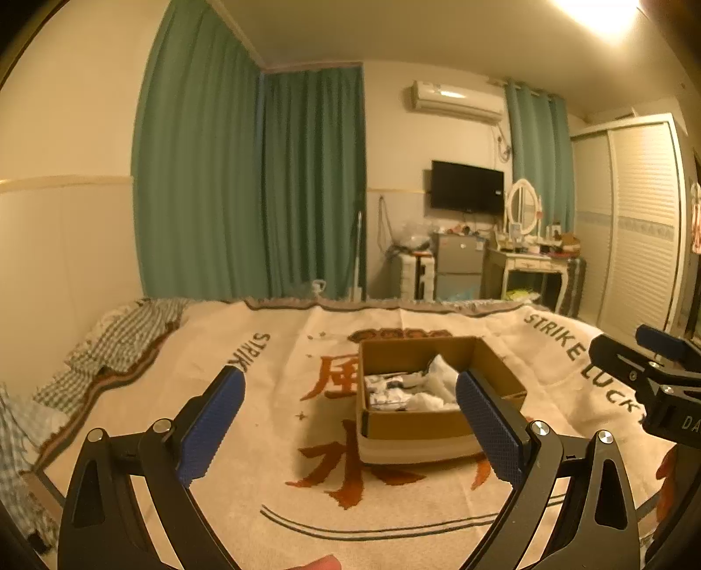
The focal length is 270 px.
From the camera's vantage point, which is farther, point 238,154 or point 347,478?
point 238,154

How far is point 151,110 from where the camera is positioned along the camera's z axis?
68.1cm

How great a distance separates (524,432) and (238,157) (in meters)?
2.028

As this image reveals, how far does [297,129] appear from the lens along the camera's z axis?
6.688 feet

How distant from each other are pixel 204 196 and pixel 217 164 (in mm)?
256

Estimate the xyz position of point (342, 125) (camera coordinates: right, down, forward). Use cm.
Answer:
(-4.1, -146.5, 201.3)

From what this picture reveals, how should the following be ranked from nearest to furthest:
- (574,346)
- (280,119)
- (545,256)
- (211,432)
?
1. (211,432)
2. (574,346)
3. (545,256)
4. (280,119)

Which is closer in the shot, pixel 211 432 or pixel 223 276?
pixel 211 432

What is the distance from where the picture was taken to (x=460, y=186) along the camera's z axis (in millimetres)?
2019

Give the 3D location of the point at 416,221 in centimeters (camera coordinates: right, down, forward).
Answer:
(58.0, -61.9, 217.4)

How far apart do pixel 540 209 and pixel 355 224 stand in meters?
1.779

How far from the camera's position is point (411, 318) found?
0.701 m

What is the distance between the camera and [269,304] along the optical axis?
2.597 feet

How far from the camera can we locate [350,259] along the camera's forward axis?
2.330 meters

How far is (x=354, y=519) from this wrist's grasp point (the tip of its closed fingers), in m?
0.232

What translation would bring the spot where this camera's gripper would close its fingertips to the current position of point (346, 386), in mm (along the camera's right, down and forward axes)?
(-1, 129, 333)

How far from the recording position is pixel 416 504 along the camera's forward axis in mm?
236

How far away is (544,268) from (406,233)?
122.2 cm

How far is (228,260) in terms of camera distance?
1594 millimetres

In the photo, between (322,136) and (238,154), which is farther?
(322,136)

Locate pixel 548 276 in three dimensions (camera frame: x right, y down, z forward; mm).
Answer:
(1888, -176, 2024)

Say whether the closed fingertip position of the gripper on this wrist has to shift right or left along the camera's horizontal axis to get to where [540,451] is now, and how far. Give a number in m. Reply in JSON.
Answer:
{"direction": "right", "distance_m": 0.055}

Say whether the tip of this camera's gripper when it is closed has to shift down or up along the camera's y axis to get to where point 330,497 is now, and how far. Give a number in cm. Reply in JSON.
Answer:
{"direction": "down", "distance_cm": 20.4}

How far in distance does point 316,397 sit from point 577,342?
53.4 cm

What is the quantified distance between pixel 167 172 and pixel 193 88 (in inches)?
20.73

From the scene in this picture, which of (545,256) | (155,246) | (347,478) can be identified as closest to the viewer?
(347,478)

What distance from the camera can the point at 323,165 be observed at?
6.904ft
